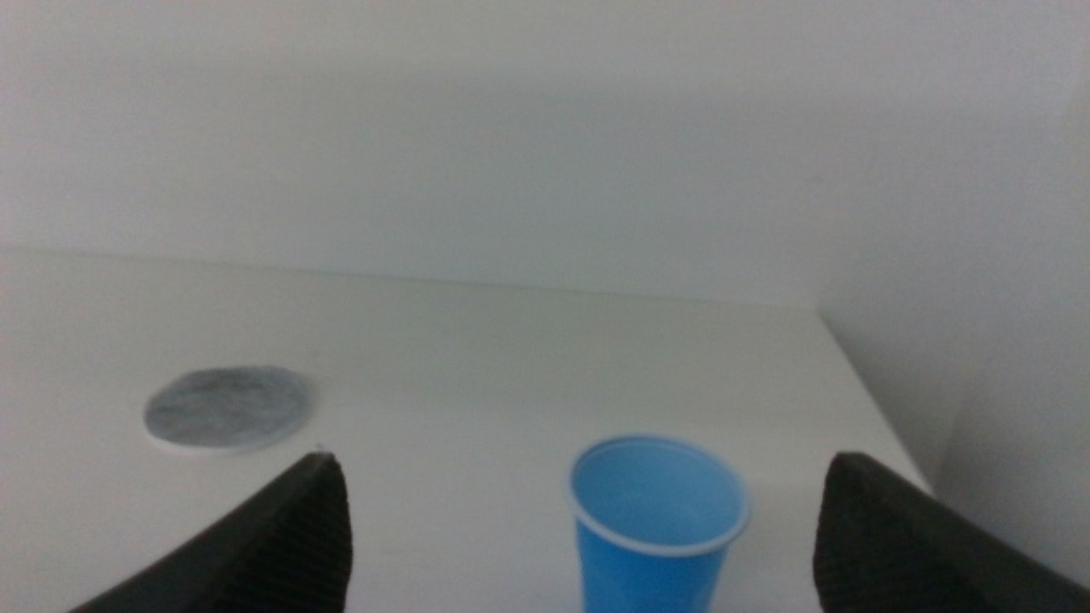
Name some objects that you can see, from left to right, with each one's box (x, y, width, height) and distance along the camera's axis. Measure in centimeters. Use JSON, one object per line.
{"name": "gray round coaster", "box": [145, 366, 167, 84], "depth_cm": 46.1}
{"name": "blue plastic cup", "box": [569, 434, 180, 179], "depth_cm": 33.0}

